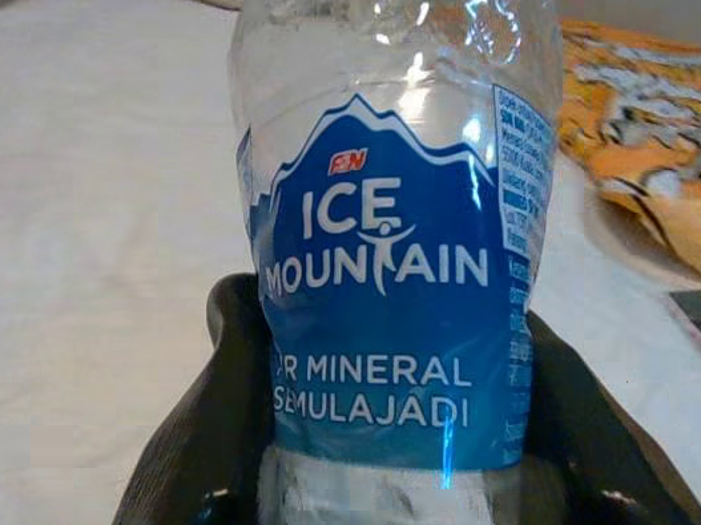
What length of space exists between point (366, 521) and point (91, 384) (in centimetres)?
25.3

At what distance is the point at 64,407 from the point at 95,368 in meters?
0.027

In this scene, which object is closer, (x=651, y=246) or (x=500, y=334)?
(x=500, y=334)

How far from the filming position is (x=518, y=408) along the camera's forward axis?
67mm

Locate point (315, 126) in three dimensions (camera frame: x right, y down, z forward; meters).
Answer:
(-0.004, -0.017, 0.070)

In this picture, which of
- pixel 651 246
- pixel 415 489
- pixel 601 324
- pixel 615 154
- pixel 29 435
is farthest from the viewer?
pixel 615 154

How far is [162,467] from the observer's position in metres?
0.058

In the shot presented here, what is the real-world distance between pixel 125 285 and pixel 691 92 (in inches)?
38.62

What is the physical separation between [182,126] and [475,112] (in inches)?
20.54

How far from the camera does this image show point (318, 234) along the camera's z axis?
6.6 centimetres

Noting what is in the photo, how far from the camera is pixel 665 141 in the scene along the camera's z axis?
681 mm

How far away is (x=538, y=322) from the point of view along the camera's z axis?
82 millimetres

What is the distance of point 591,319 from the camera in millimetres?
374

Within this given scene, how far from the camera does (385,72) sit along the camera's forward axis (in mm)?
71

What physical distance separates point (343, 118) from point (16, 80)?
0.642 metres

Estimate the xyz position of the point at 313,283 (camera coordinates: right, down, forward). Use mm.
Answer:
(-4, 3, 66)

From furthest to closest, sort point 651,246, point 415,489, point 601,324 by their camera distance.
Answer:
1. point 651,246
2. point 601,324
3. point 415,489

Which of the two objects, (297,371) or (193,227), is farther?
(193,227)

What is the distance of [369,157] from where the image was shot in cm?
6.6

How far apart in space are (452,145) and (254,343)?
0.120ft

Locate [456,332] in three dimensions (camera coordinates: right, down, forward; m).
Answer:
(0.012, 0.008, 0.063)

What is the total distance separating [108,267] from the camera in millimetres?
349

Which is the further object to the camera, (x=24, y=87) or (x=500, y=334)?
(x=24, y=87)
